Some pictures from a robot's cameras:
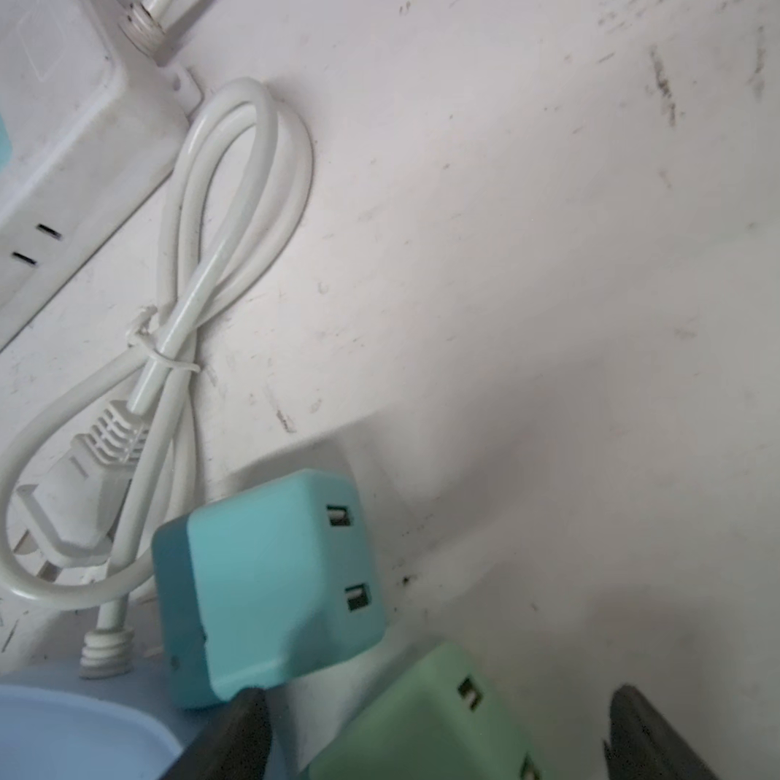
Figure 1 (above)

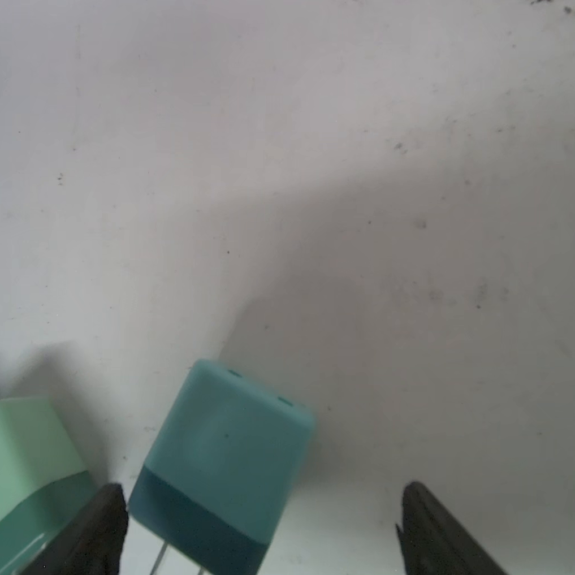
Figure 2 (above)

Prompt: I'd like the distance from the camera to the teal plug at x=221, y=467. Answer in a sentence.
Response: In this image, the depth of the teal plug at x=221, y=467 is roughly 0.105 metres.

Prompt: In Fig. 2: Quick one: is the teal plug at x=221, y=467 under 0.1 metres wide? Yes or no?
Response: Yes.

